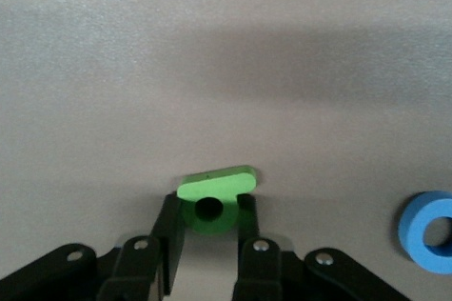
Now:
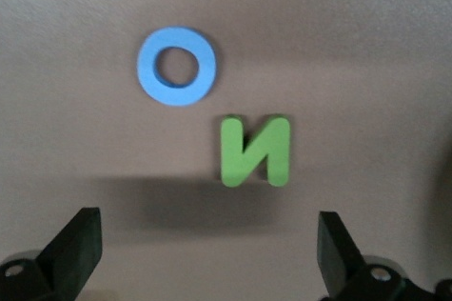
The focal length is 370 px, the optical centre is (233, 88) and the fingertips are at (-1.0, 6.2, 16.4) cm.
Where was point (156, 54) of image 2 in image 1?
[428, 223]
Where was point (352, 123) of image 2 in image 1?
out of view
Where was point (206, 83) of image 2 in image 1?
out of view
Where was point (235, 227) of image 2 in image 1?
out of view
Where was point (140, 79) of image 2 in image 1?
[408, 244]
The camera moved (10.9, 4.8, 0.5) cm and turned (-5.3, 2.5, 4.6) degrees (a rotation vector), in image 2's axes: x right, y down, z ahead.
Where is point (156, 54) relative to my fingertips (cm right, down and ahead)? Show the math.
In image 1: (428, 223)
Lens distortion: small
Corrected for the turn = (428, 223) rotated by (5.3, -2.5, -4.6) degrees = (411, 168)
Disparity in x = 411 − 156 = 255 px
Pixels from centre = 411 − 233 = 178 px
Depth = (focal length × move right − pixels from centre × move ahead) ÷ disparity = (370 × 10.9 − 178 × 0.5) ÷ 255 = (4033 − 89) ÷ 255 = 3944 ÷ 255 = 15.5 cm
Right of the camera = (x − centre x) × depth ÷ focal length = (156 − 233) × 15.5 ÷ 370 = -3.2 cm
Down from the camera = (y − centre y) × depth ÷ focal length = (54 − 88) × 15.5 ÷ 370 = -1.4 cm
Offset = (right, down, depth) − fingertips = (-3.2, -1.4, 15.5) − (-1.0, 6.2, 16.4) = (-2.2, -7.6, -0.9) cm
Between the fingers? no
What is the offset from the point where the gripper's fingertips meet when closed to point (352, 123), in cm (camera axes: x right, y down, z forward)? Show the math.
In image 1: out of view, so can't triangulate
Depth ≈ 16.6 cm
Right of the camera = (x − centre x) × depth ÷ focal length = (352 − 233) × 16.6 ÷ 370 = 5.3 cm
Down from the camera = (y − centre y) × depth ÷ focal length = (123 − 88) × 16.6 ÷ 370 = 1.6 cm
Offset = (right, down, depth) − fingertips = (5.3, 1.6, 16.6) − (-1.0, 6.2, 16.4) = (6.3, -4.6, 0.2) cm
Between the fingers? no
